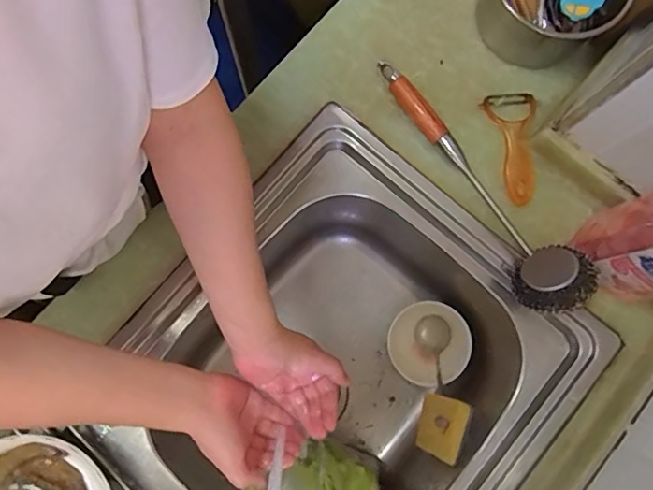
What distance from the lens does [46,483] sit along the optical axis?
20.18 inches

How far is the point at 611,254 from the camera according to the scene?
524 mm

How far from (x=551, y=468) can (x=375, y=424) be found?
26.7 cm

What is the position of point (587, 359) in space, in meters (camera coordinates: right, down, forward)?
(0.286, 0.125, 0.573)

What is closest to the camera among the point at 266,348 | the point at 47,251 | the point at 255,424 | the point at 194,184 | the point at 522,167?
the point at 47,251

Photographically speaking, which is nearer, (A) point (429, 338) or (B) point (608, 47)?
(B) point (608, 47)

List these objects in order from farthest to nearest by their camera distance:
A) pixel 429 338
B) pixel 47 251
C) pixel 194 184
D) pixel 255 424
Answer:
pixel 429 338 > pixel 255 424 > pixel 194 184 > pixel 47 251

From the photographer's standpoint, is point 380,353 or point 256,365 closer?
point 256,365

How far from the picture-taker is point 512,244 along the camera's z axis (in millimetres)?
590

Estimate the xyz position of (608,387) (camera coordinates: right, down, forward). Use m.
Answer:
(0.308, 0.156, 0.571)

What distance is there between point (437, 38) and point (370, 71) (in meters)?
0.095

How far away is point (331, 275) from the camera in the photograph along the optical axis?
798mm

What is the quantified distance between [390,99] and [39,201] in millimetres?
420

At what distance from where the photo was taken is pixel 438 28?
2.082 feet

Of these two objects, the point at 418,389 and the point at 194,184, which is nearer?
the point at 194,184

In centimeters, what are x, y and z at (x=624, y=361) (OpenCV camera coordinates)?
(33.0, 12.9, 58.0)

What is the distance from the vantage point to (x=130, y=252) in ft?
1.902

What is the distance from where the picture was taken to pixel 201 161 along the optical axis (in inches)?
16.10

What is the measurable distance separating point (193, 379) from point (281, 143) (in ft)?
0.931

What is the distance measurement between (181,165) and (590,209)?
46.6 cm

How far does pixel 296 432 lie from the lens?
20.93 inches

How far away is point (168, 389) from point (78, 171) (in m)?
0.213

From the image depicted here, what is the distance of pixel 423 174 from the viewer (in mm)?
608
